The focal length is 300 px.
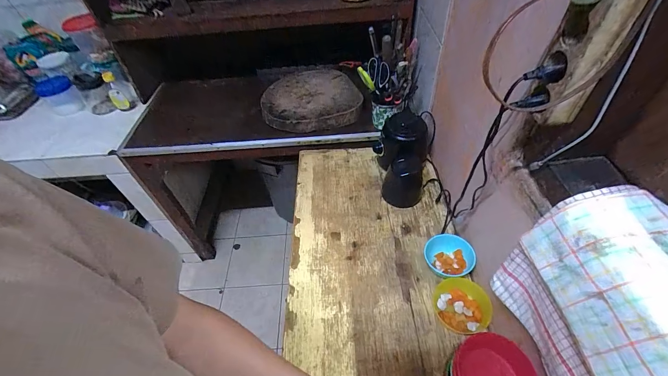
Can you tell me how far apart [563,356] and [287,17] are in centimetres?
124.7

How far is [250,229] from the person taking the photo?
5.899 feet

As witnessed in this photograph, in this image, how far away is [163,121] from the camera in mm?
1503

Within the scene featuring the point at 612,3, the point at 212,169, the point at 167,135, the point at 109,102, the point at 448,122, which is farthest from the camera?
the point at 212,169

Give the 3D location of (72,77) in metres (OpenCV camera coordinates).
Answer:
(-1.132, -0.478, 1.316)

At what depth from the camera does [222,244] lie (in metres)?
1.756

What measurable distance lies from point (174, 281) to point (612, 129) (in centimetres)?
62.4

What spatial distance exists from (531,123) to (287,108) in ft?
2.707

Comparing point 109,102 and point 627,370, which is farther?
point 109,102

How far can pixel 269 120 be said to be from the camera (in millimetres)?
1112

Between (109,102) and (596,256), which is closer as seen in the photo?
(596,256)

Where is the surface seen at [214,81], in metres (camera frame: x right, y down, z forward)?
(-0.546, -0.489, 1.388)

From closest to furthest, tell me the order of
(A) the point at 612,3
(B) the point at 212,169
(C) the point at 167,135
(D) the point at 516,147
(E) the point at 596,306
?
1. (A) the point at 612,3
2. (E) the point at 596,306
3. (D) the point at 516,147
4. (C) the point at 167,135
5. (B) the point at 212,169

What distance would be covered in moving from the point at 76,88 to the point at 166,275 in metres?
1.386

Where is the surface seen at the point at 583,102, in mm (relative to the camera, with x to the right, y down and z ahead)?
(316, -108, 385)

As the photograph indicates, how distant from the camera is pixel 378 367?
0.622m

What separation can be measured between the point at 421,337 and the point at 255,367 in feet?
1.288

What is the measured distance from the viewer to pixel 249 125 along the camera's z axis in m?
1.377

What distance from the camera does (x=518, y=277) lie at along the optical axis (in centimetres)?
48.3

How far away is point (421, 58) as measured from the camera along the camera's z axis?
103.6cm

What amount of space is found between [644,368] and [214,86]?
5.095 ft

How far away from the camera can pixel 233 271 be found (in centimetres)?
163.1

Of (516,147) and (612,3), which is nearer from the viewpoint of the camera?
(612,3)
